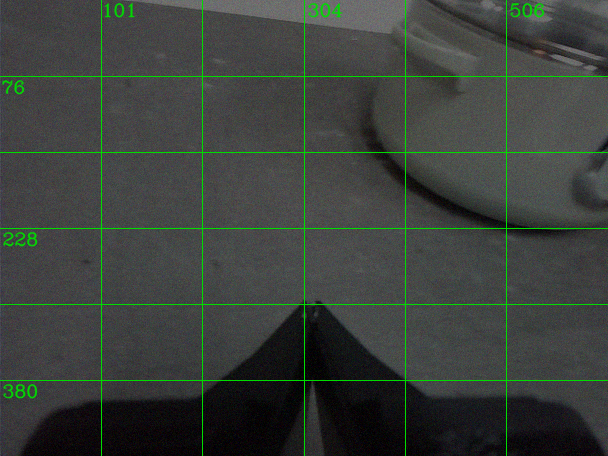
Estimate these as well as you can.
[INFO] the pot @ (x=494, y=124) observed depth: 29.4 centimetres.
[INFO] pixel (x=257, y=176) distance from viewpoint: 34.7 centimetres.
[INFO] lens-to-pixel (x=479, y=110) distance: 29.5 centimetres.
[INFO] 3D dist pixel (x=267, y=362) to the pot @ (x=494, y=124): 26.2 centimetres.
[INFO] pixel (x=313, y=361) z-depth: 11.3 centimetres.
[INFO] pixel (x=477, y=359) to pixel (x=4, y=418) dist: 23.6 centimetres.
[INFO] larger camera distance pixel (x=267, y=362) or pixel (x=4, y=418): Pixel (x=4, y=418).
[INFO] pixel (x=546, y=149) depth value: 28.8 centimetres.
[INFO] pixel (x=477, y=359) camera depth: 25.0 centimetres.
